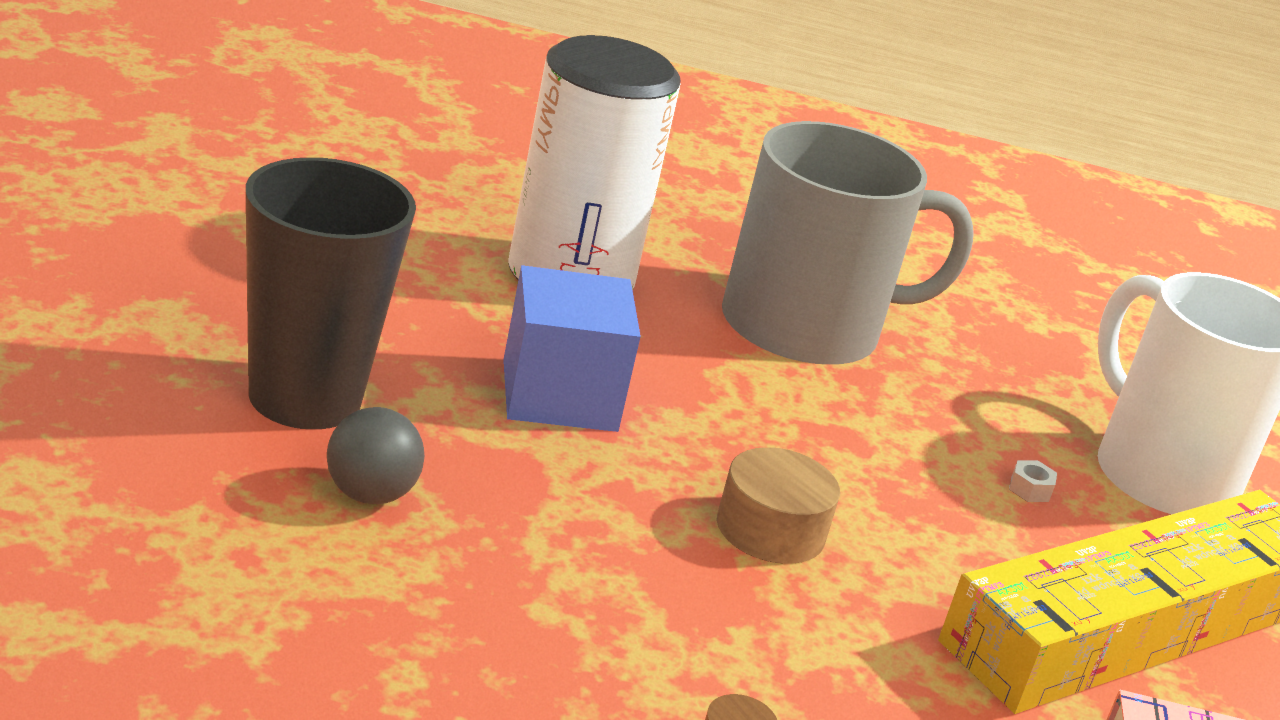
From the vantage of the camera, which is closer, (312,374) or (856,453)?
(312,374)

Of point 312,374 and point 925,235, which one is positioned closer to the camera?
point 312,374

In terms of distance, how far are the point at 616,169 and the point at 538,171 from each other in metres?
0.041

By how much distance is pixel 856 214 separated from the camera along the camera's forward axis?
93.2 cm

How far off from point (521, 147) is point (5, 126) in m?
0.283

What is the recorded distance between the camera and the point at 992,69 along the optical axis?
11.232 feet

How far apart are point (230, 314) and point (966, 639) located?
0.369 metres

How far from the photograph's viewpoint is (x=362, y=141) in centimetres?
108.6

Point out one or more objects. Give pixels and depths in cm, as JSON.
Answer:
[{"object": "ball", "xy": [375, 455], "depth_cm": 77.8}, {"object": "mug", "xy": [1190, 389], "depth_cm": 89.0}]

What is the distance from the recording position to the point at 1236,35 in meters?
3.861

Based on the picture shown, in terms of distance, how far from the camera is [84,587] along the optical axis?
2.375 ft

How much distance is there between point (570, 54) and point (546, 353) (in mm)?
161

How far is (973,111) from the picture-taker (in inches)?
127.41

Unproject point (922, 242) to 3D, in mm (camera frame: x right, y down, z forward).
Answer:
(162, -68, 1119)

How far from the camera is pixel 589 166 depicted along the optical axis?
93.1 cm

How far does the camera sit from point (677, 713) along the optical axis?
73.0cm

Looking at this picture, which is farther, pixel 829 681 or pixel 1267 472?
pixel 1267 472

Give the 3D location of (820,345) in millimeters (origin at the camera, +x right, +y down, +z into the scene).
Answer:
(90, -7, 969)
